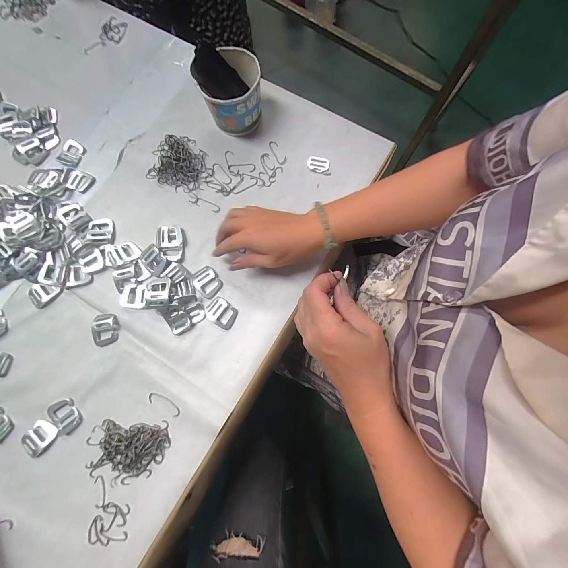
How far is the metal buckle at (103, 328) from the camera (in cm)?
39.4
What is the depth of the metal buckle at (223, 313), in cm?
39.4
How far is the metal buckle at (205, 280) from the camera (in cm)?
40.2
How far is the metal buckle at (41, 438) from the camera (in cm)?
36.9
